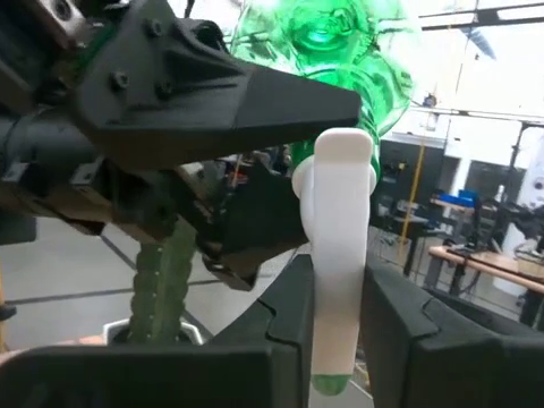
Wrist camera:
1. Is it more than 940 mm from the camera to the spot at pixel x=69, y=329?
Yes.
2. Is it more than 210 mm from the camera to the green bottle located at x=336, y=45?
No.
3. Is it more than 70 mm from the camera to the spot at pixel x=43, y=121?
Yes.
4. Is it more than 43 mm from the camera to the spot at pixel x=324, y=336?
Yes.
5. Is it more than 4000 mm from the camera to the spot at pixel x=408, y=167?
No.
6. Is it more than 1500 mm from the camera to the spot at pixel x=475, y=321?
Yes.
